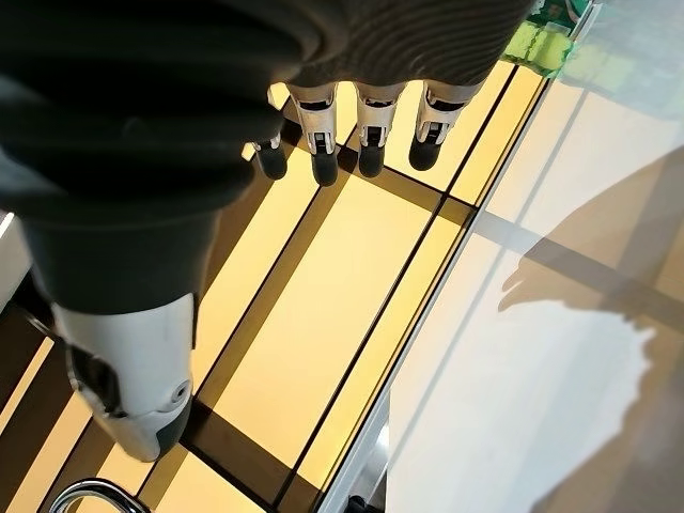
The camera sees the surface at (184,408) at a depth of 87 mm.
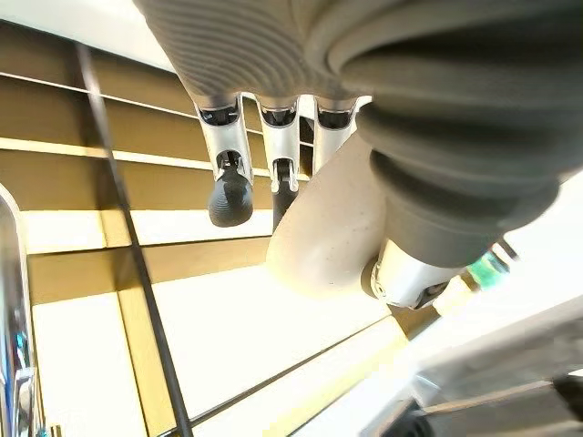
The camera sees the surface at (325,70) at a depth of 65 mm.
